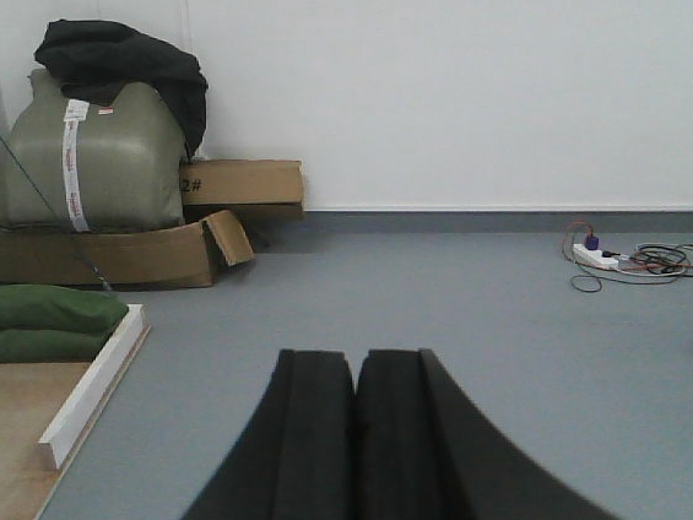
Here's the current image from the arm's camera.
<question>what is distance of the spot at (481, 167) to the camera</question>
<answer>It's roughly 8.6 feet from the lens.</answer>
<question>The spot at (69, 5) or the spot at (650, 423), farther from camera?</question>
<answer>I'd go with the spot at (69, 5).</answer>
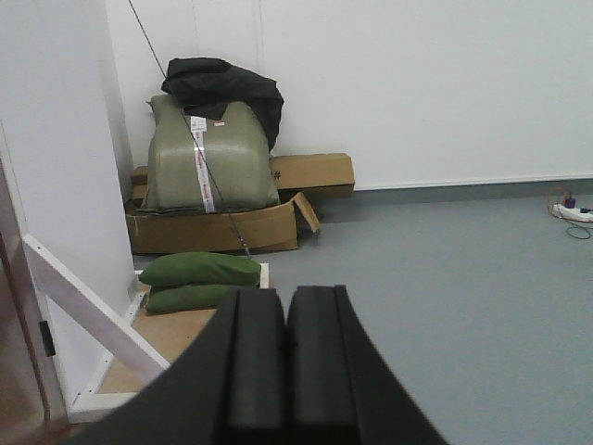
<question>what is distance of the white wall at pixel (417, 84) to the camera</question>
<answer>It's roughly 8.3 feet from the lens.</answer>
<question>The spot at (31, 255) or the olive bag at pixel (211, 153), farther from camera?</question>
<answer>I'd go with the olive bag at pixel (211, 153).</answer>
